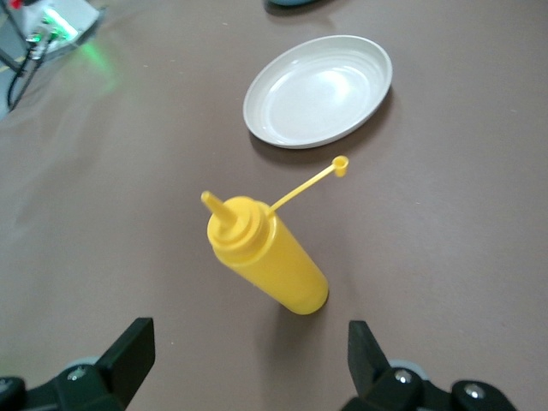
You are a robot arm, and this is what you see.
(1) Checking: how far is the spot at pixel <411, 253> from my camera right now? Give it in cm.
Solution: around 30.6 centimetres
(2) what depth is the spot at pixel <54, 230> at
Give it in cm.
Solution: around 53.0 centimetres
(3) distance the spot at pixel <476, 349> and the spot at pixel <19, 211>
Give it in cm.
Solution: around 72.0 centimetres
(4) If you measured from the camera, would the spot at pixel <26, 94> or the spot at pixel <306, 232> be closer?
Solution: the spot at pixel <306, 232>
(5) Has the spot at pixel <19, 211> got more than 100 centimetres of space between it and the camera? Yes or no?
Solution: no
